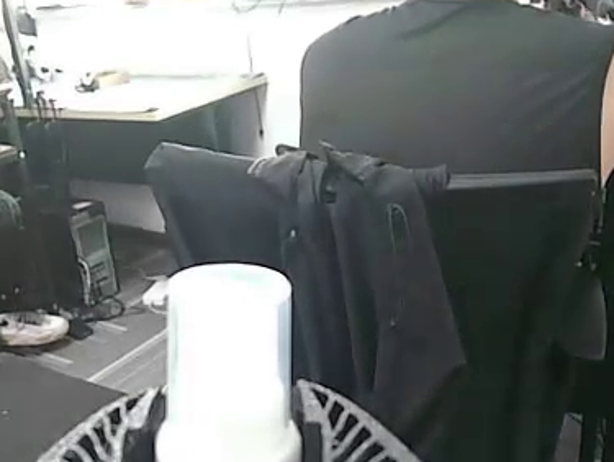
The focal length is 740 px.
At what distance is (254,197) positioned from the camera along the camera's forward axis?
0.656m

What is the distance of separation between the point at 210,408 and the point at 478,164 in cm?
65.7

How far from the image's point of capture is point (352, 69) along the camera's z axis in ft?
2.636

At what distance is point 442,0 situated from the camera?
0.771 metres

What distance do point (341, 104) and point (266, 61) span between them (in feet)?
5.811

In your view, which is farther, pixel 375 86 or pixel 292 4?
pixel 292 4

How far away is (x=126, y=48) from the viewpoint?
273.7cm

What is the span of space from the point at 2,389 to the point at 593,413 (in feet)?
3.176

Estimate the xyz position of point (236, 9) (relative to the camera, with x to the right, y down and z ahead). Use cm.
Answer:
(-23.6, -73.8, 250.9)

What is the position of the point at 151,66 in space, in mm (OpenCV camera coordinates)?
(-567, -599, 2711)

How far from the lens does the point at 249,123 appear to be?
2.518 m

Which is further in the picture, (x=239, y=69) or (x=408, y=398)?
(x=239, y=69)

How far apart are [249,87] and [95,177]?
1.945ft

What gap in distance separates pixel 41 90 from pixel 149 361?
37.85 inches

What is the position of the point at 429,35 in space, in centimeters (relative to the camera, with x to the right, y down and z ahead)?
(12.3, -19.7, 77.1)

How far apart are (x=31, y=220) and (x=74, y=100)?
42.3 centimetres

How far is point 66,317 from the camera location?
2102 mm

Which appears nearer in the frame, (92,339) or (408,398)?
(408,398)

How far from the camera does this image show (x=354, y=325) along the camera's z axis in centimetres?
65.8

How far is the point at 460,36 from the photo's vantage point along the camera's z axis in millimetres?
758

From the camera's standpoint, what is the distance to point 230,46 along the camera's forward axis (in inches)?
100.42
